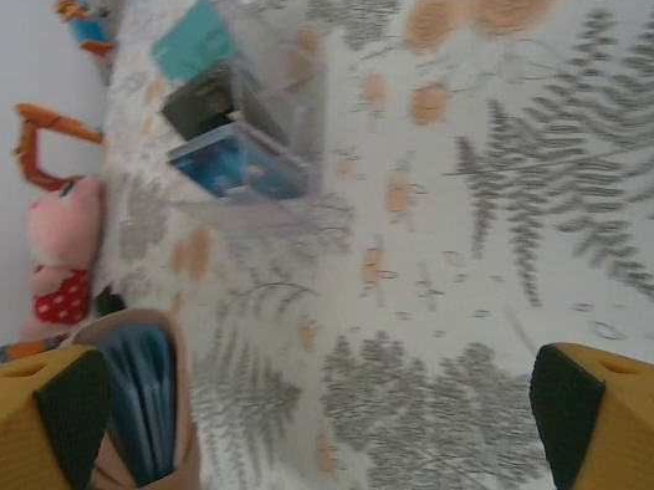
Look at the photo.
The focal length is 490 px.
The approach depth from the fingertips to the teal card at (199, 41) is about 218 millimeters.
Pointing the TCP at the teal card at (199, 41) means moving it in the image up.
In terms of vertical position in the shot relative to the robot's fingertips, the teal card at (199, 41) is further up.
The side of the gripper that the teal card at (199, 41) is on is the left.
